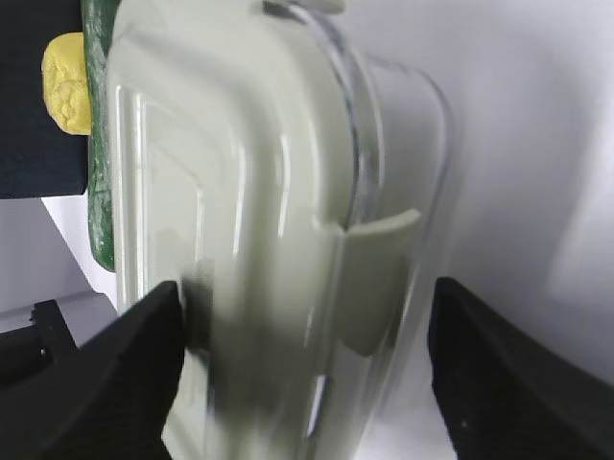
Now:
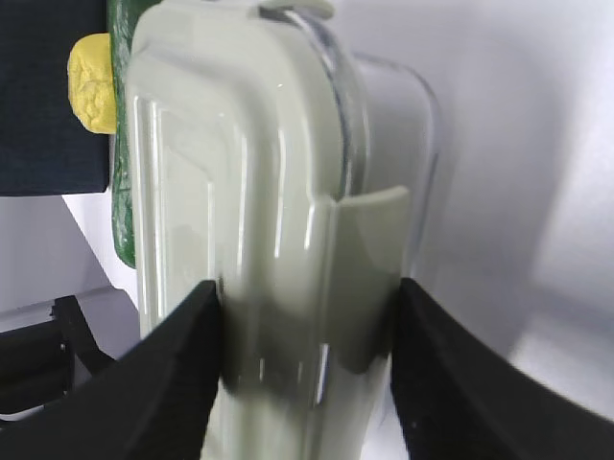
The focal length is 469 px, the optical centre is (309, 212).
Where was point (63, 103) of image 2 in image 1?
[38, 102]
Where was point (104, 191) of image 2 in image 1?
[82, 193]
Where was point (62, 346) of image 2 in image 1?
[43, 351]
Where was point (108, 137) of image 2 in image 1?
[85, 138]
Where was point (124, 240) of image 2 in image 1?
[100, 242]
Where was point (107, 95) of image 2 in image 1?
[83, 95]
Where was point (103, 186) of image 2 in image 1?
[81, 188]
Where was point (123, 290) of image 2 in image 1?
[104, 295]
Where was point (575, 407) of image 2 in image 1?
on the gripper
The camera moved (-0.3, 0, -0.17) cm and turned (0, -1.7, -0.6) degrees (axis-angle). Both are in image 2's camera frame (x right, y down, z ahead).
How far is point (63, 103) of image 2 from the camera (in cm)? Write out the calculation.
Match in image 1: (38, 102)
Lens distortion: small
With the camera's turn undone = (38, 102) rotated by (0, 1.7, 0.6) degrees = (57, 101)
Parallax in x = 57 - 63 = -6 px, too small to triangulate
Estimated depth ≈ 36.0 cm
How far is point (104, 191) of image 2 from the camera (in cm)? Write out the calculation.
Match in image 1: (82, 193)
Lens distortion: small
With the camera's turn undone = (82, 193) rotated by (0, 1.7, 0.6) degrees = (99, 191)
Parallax in x = 99 - 104 = -5 px, too small to triangulate
Estimated depth ≈ 43.8 cm
